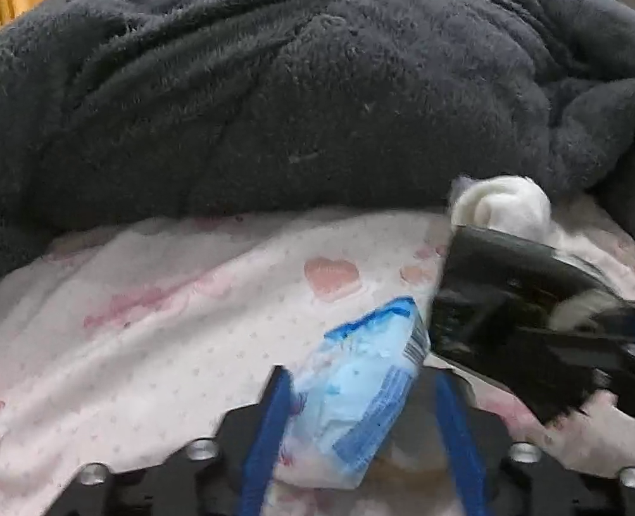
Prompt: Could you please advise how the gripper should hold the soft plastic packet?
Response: Gently, without squeezing hard.

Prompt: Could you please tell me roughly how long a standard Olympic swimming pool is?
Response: About 50 metres.

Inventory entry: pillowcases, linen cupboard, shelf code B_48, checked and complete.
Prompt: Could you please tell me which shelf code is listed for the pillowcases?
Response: The shelf code listed for the pillowcases is B_48.

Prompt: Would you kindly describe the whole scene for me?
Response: A gripper with blue-lined jaws is at a light blue and white plastic packet above a pale sheet with pink prints. A fluffy dark grey blanket lies across the back. On the right there is a black object, with a bundle of white fabric behind it.

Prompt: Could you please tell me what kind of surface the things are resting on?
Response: A pale sheet with pink prints.

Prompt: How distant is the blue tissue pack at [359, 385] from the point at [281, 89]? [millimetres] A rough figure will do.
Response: ~166 mm

